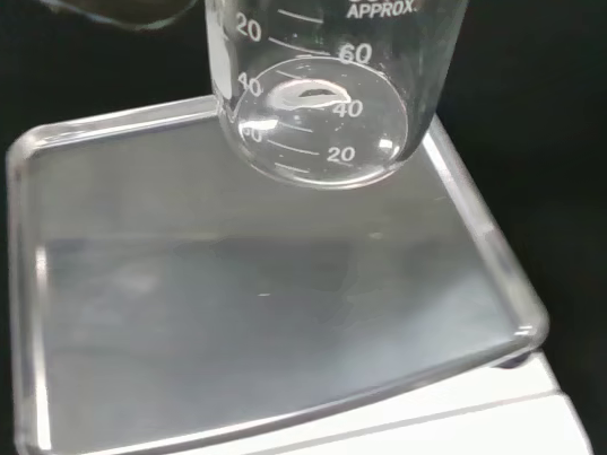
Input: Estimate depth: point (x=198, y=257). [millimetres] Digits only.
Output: 277
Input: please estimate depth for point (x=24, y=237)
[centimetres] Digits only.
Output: 28.5
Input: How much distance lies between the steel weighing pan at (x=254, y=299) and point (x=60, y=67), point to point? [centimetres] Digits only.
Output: 16.8
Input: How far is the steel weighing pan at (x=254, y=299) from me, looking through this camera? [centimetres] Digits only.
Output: 26.5
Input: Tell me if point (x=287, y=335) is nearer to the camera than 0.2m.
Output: No.
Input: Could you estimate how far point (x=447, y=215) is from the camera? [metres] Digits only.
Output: 0.286
